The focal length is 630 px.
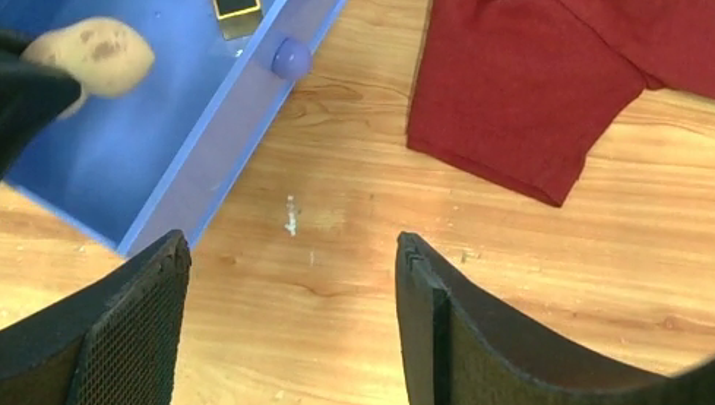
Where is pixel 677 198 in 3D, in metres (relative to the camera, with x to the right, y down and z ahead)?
(0.195, -0.003, 0.396)

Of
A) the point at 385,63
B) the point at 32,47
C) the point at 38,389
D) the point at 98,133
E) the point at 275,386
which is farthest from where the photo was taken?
the point at 385,63

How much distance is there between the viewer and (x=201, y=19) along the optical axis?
32.5 cm

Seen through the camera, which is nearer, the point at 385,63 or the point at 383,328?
the point at 383,328

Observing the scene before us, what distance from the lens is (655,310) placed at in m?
0.381

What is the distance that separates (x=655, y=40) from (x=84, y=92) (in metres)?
0.341

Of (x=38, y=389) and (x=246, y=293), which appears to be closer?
(x=38, y=389)

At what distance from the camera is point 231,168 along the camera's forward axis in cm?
29.5

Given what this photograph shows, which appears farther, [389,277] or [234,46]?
[389,277]

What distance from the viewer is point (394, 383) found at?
1.212ft

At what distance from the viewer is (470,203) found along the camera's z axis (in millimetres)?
393

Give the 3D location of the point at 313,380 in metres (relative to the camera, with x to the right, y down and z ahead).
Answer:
(-0.026, 0.103, 0.369)

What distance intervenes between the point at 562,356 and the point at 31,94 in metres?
0.195

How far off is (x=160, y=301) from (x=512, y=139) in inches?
12.26

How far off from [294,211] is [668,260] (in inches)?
8.90

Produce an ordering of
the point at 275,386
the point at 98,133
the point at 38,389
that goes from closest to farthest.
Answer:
1. the point at 38,389
2. the point at 98,133
3. the point at 275,386

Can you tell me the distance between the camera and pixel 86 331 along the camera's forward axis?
8.5cm

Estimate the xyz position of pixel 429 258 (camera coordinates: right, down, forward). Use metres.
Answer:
(0.014, 0.011, 0.126)

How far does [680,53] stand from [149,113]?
0.325 metres

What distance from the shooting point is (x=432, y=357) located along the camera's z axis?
0.340 ft

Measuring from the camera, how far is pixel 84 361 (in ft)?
0.266

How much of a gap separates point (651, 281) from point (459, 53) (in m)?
0.177

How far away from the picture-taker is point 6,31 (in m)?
0.212
